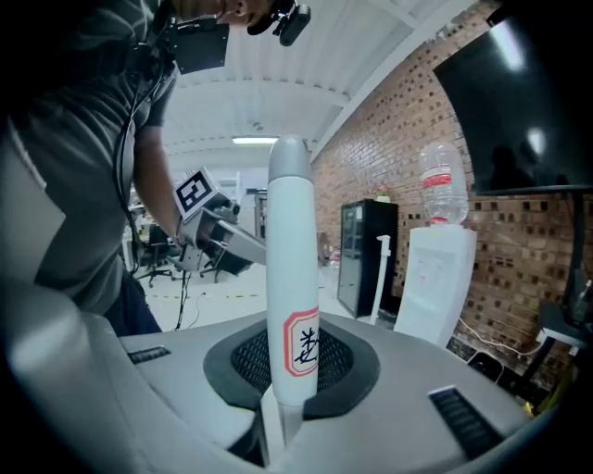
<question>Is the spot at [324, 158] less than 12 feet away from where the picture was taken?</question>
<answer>yes</answer>
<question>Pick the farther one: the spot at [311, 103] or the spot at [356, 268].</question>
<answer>spot at [311, 103]</answer>
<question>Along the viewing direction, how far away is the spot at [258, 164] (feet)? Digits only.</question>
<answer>12.3</answer>
